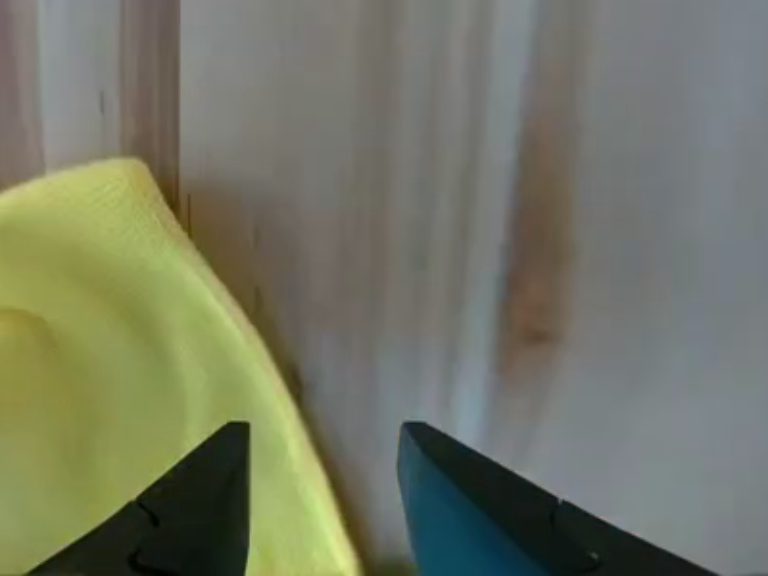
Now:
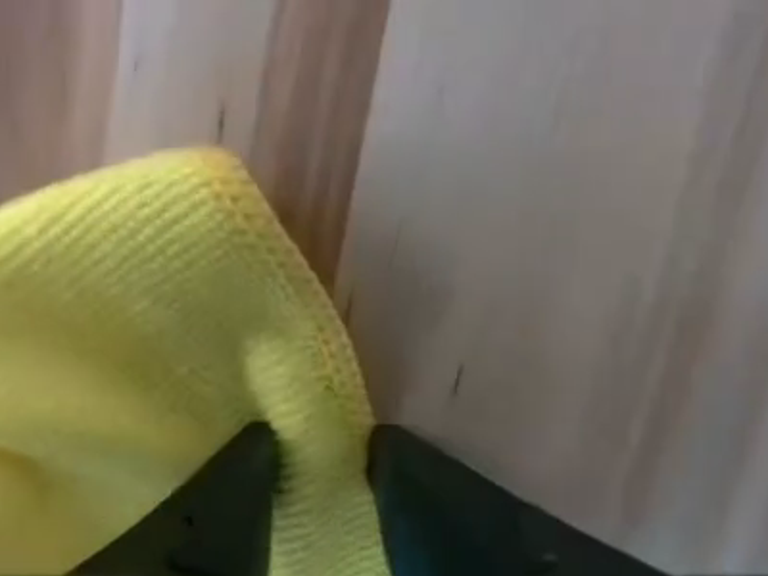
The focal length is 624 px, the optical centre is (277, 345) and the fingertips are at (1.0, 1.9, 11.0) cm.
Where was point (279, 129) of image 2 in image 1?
[134, 104]
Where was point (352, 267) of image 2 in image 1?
[184, 187]
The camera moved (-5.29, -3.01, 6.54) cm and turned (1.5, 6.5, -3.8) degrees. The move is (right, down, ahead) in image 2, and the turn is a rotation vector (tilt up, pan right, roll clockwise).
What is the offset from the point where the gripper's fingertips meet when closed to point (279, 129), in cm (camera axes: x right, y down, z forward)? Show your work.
Match in image 1: (134, 104)
Lens distortion: small
Without the rotation = (134, 104) rotated by (-1.5, -6.5, 3.8) degrees = (75, 104)
Parallax in x = 75 - 279 = -204 px
Pixels from centre = 75 - 277 = -202 px
Depth = (focal length · move right - pixels from centre · move ahead) / parallax = (624 · (-5.29) - (-202) · 6.54) / (-204) = (-3300.96 - (-1321.08)) / (-204) = -1979.88 / (-204) = 9.7 cm
Right of the camera = (x - centre x) · depth / focal length = (279 - 277) · 9.7 / 624 = 0.0 cm
Down from the camera = (y - centre y) · depth / focal length = (129 - 345) · 9.7 / 624 = -3.4 cm
From the fingertips = (right, down, depth) - fingertips = (0.0, -3.4, 9.7) - (1.0, 1.9, 11.0) = (-1.0, -5.3, -1.3) cm
Between the fingers? no
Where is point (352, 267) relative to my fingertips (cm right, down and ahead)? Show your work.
Match in image 1: (184, 187)
Lens distortion: small
Without the rotation = (184, 187) rotated by (-1.5, -6.5, 3.8) degrees = (121, 193)
Parallax in x = 121 - 352 = -231 px
Pixels from centre = 121 - 277 = -156 px
Depth = (focal length · move right - pixels from centre · move ahead) / parallax = (624 · (-5.29) - (-156) · 6.54) / (-231) = (-3300.96 - (-1020.24)) / (-231) = -2280.72 / (-231) = 9.9 cm
Right of the camera = (x - centre x) · depth / focal length = (352 - 277) · 9.9 / 624 = 1.2 cm
Down from the camera = (y - centre y) · depth / focal length = (267 - 345) · 9.9 / 624 = -1.2 cm
From the fingertips = (right, down, depth) - fingertips = (1.2, -1.2, 9.9) - (1.0, 1.9, 11.0) = (0.2, -3.1, -1.1) cm
Between the fingers? no
